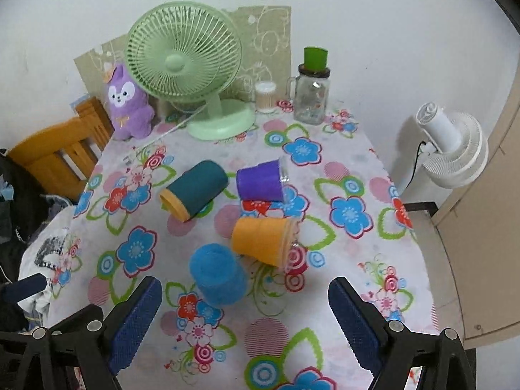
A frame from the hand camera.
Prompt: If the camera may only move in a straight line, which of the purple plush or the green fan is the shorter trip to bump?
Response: The green fan.

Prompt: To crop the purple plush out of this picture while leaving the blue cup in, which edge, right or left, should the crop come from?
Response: Left.

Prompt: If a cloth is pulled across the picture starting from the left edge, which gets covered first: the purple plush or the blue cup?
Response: The purple plush.

